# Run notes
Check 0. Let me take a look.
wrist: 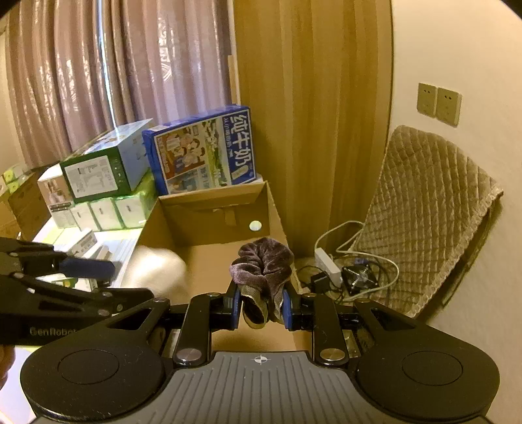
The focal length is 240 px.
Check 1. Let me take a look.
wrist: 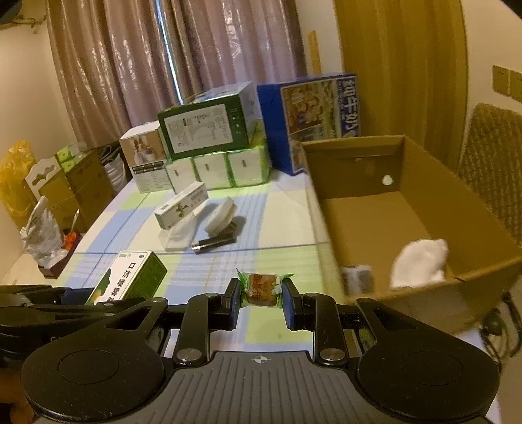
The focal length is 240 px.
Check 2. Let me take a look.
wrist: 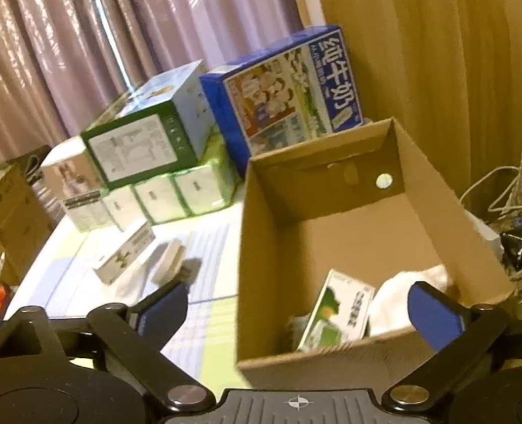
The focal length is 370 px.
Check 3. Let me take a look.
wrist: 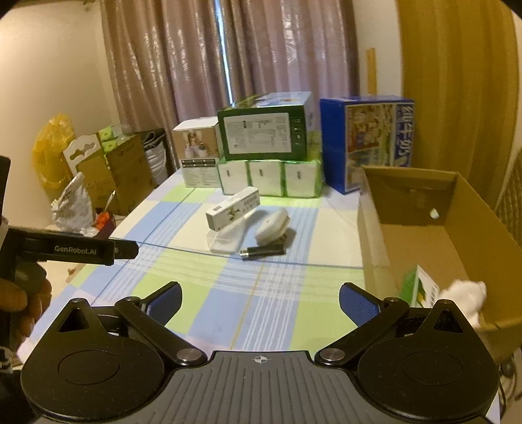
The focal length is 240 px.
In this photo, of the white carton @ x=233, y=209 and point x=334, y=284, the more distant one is the white carton @ x=233, y=209.
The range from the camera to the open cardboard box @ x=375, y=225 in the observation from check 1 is 16.0 in.
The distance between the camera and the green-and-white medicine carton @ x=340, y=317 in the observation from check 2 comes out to 14.4 in.
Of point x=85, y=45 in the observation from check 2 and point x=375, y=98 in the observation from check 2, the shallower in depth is point x=375, y=98 in the observation from check 2.
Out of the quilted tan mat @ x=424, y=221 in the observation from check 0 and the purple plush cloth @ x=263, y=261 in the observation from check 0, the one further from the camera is the quilted tan mat.
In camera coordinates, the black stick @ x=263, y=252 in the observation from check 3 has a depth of 17.2 in.
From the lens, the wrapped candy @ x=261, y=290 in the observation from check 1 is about 5.2 in away.
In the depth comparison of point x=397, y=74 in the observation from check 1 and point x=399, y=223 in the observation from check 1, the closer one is point x=399, y=223 in the observation from check 1.
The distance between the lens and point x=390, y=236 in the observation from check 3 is 17.0 in.
